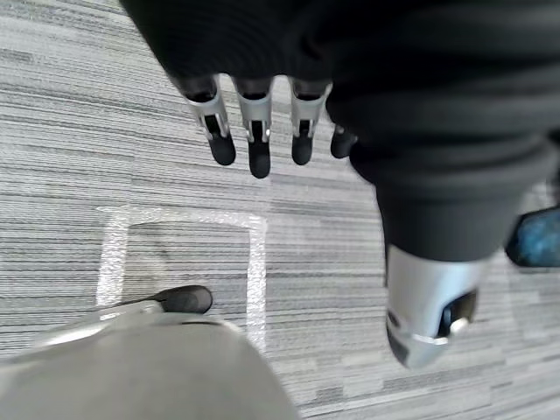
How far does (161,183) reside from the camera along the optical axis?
534 millimetres

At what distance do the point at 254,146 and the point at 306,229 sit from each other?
0.470 m

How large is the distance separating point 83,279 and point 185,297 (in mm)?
176

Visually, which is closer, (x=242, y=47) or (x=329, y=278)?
(x=242, y=47)

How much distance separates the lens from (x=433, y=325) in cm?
7.1

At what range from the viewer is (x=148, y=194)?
0.523 metres

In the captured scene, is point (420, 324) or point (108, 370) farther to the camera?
point (108, 370)

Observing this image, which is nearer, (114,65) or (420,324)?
(420,324)

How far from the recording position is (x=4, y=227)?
0.440 meters

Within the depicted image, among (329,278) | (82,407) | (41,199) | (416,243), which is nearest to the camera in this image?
(416,243)

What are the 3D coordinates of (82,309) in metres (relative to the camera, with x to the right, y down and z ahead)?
(-0.362, 0.163, 0.461)

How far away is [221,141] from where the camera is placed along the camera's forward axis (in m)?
0.154

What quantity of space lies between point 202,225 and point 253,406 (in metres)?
0.431

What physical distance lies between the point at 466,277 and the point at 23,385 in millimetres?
234

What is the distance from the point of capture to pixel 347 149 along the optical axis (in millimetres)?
144

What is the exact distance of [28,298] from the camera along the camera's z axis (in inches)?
17.24

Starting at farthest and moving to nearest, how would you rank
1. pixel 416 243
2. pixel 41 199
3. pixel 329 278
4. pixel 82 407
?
pixel 329 278 → pixel 41 199 → pixel 82 407 → pixel 416 243

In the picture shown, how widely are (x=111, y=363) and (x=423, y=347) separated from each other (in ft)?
0.654

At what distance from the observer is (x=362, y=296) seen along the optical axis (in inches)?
25.70

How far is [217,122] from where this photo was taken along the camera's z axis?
0.469ft

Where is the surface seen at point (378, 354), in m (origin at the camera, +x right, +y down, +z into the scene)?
(0.219, 0.337, 0.643)

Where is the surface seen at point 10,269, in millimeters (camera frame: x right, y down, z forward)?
(-467, 90, 435)

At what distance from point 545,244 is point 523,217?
10.8 centimetres
